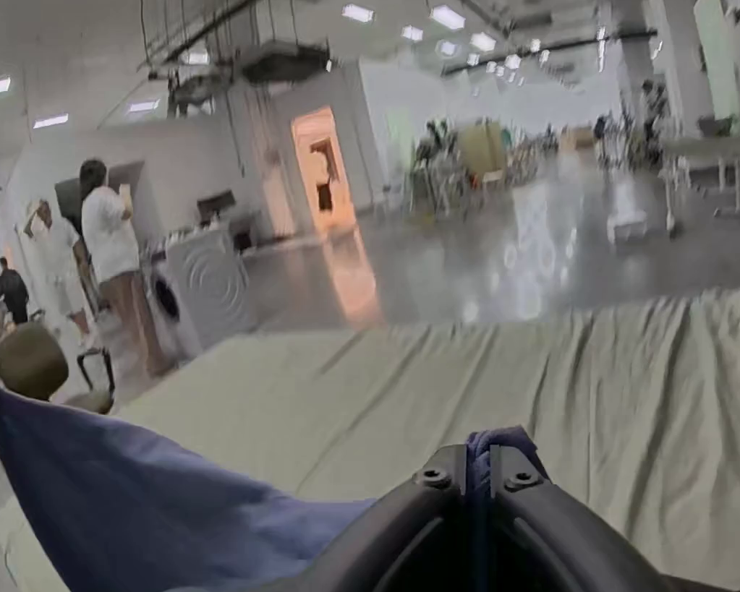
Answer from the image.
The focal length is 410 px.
Let me know the depth of point [543, 412]. Answer: 0.65 m
How far is point [200, 452] away from point [417, 85]? Answer: 8.01 m
As seen in the photo, which lies farther from the camera: point [678, 414] or point [424, 11]? Answer: point [424, 11]
How far is point [417, 85] from me, looking through this camera? Answer: 7.40 m
